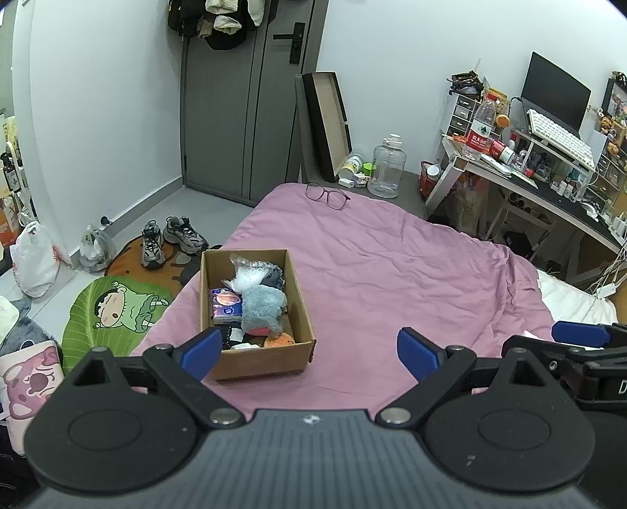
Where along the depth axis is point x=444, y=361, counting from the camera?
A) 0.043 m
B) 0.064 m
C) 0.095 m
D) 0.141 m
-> C
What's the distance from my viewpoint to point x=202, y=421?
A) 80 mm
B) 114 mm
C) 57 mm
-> C
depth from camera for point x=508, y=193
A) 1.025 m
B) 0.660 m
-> A
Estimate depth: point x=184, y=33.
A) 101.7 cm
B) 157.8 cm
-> A
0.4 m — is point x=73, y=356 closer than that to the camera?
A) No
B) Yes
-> A
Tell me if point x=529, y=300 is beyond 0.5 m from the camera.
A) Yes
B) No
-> A
